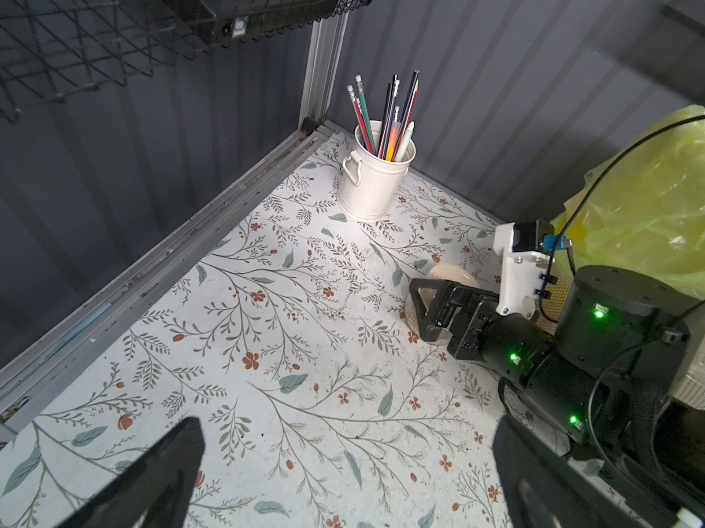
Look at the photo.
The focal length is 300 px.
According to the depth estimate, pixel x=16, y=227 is 25.0 centimetres from the camera.
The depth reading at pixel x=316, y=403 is 31.9 centimetres.
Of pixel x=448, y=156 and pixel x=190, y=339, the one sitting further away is pixel x=448, y=156.
